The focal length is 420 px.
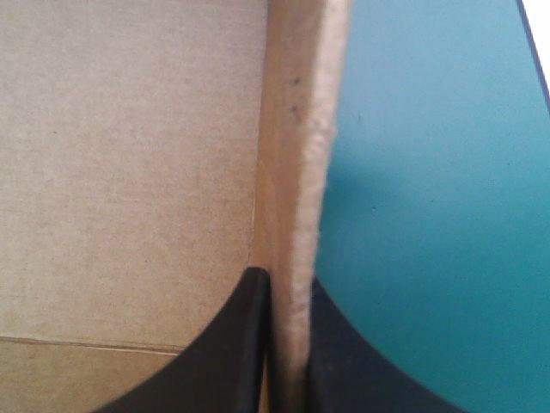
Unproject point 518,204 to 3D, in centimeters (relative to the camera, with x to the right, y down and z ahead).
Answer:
(9.7, 0.7, 17.0)

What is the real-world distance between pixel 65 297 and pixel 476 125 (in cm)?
19.1

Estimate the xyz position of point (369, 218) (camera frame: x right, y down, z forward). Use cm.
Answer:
(3.9, 1.3, 17.1)

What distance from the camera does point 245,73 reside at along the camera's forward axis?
0.183 meters

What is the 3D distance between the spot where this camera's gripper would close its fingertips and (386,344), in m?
0.079

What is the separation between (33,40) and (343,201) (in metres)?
0.144

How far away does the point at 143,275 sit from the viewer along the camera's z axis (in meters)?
0.196

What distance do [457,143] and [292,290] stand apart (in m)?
0.103

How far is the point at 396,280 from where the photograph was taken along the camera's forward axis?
0.174m

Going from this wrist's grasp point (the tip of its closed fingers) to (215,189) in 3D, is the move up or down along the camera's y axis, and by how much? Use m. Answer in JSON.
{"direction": "up", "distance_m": 0.031}

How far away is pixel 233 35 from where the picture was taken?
0.593 ft

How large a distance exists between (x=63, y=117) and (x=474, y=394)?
0.702 ft

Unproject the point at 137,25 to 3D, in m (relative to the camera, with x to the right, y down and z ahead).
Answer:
(-0.057, -0.068, 0.180)

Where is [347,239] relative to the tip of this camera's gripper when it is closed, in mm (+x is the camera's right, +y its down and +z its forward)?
(29, -11, 50)

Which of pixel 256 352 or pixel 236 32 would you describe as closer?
pixel 256 352

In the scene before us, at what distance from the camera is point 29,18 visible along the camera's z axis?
0.172 meters

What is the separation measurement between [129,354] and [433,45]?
0.185 metres

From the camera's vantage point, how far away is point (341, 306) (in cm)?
17.5

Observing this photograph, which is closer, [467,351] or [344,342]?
[344,342]

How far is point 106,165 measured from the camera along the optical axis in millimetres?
191

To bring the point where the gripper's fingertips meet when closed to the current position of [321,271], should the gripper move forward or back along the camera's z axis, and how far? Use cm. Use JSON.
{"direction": "forward", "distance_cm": 5.1}

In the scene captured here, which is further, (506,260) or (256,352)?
(506,260)

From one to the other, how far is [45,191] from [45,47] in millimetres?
62

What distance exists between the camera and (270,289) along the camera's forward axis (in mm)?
112

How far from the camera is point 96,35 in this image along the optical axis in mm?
181
